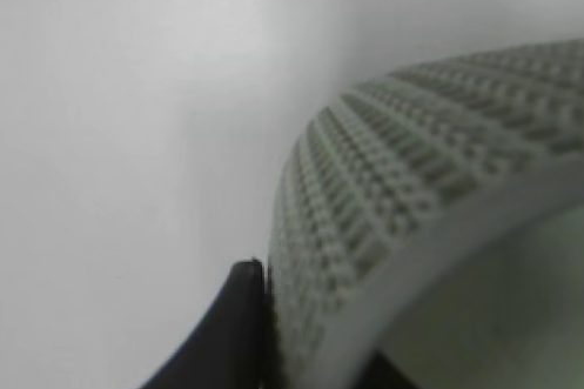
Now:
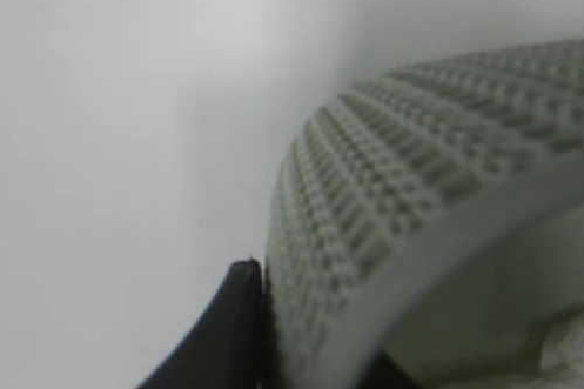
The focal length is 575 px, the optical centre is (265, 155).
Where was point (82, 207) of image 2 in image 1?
[20, 219]
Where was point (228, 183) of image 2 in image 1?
[160, 185]
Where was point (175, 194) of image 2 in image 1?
[109, 199]
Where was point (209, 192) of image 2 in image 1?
[142, 195]
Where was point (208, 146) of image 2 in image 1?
[137, 149]
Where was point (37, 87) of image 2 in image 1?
out of view
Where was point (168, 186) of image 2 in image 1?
[102, 192]
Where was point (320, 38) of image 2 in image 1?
[235, 36]
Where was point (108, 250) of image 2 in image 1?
[49, 261]
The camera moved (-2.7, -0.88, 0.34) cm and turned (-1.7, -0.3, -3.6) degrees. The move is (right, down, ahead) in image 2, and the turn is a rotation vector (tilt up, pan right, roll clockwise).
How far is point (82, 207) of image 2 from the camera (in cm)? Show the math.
Same point in image 1: (20, 219)
Lens distortion: small
With the camera's turn undone = (20, 219) rotated by (1.7, 0.3, 3.6) degrees = (21, 186)
Parallax in x = 21 - 82 = -61 px
Pixels from centre = 21 - 265 = -244 px
Depth = (focal length · move right - pixels from centre · move ahead) / parallax = (575 · (-2.7) - (-244) · 0.34) / (-61) = (-1552.5 - (-82.96)) / (-61) = -1469.54 / (-61) = 24.1 cm
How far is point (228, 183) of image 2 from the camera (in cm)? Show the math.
Same point in image 1: (160, 185)
Lens distortion: small
With the camera's turn undone = (160, 185) rotated by (1.7, 0.3, 3.6) degrees = (162, 161)
Parallax in x = 162 - 228 = -66 px
Pixels from centre = 162 - 265 = -103 px
Depth = (focal length · move right - pixels from centre · move ahead) / parallax = (575 · (-2.7) - (-103) · 0.34) / (-66) = (-1552.5 - (-35.02)) / (-66) = -1517.48 / (-66) = 23.0 cm
